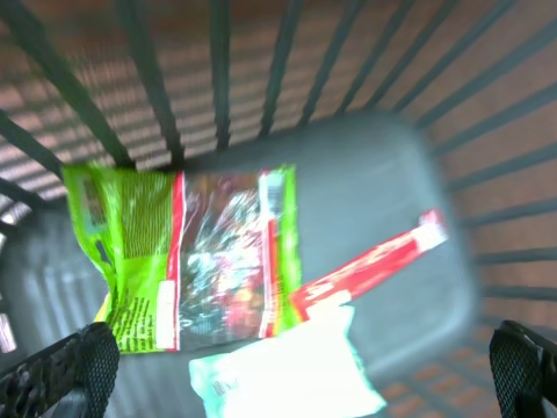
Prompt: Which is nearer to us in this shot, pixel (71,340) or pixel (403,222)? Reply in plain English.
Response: That would be pixel (71,340).

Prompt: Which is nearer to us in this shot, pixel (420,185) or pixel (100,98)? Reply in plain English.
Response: That would be pixel (100,98).

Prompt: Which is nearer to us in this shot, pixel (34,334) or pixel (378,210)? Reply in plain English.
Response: That would be pixel (34,334).

